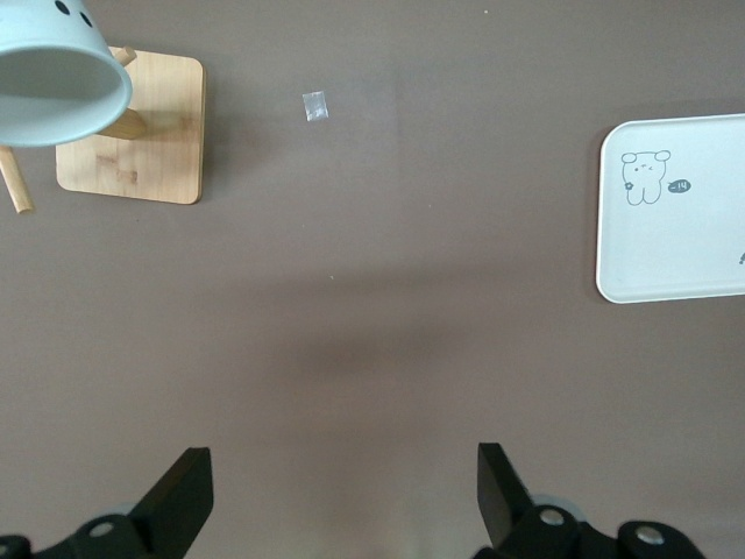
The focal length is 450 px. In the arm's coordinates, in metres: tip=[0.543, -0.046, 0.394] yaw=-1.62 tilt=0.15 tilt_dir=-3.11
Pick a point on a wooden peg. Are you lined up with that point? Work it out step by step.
Wooden peg: pixel (8, 163)
Going straight down, the gripper lands at: (363, 257)
Gap right in the image ≈ -0.226 m
Gap up in the image ≈ 0.111 m
Image right, in the arm's axes = (cos(yaw), sin(yaw)) = (cos(-1.62), sin(-1.62)) = (-0.049, -0.999)
Image up, in the arm's axes = (-sin(yaw), cos(yaw)) = (0.999, -0.049)
Move = gap right × image right + gap up × image up = -0.226 × (-0.049, -0.999) + 0.111 × (0.999, -0.049) = (0.122, 0.220) m
Goal = tip + move = (0.543, -0.046) + (0.122, 0.220) = (0.665, 0.174) m
Distance to move = √(0.122² + 0.220²) = 0.252 m
Lined up (within 0.02 m)? 0.252 ≥ 0.02, so no
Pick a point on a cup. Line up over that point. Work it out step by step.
Cup: pixel (65, 87)
Going straight down, the gripper lands at: (363, 257)
Gap right in the image ≈ -0.195 m
Gap up in the image ≈ 0.161 m
Image right, in the arm's axes = (cos(yaw), sin(yaw)) = (cos(-1.62), sin(-1.62)) = (-0.049, -0.999)
Image up, in the arm's axes = (-sin(yaw), cos(yaw)) = (0.999, -0.049)
Move = gap right × image right + gap up × image up = -0.195 × (-0.049, -0.999) + 0.161 × (0.999, -0.049) = (0.170, 0.187) m
Goal = tip + move = (0.543, -0.046) + (0.170, 0.187) = (0.713, 0.141) m
Distance to move = √(0.170² + 0.187²) = 0.253 m
Lined up before moving (within 0.02 m)? 0.253 ≥ 0.02, so no
